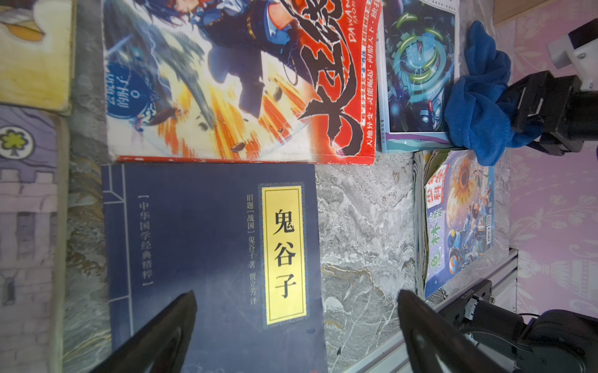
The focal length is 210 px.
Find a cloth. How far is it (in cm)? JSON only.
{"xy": [478, 118], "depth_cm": 29.8}
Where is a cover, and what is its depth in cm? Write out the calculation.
Position in the image: (459, 187)
Edges: (459, 151), (459, 271)
Apparent size = 271 - 151 = 120 px
Physical size ≈ 18.1 cm
Distance = focal length * physical size / apparent size = 210 * 18.1 / 120 = 31.7 cm
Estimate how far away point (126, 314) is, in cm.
11.7
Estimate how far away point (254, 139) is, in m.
0.15
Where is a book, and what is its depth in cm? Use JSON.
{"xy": [212, 229], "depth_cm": 13.8}
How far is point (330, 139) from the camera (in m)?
0.18
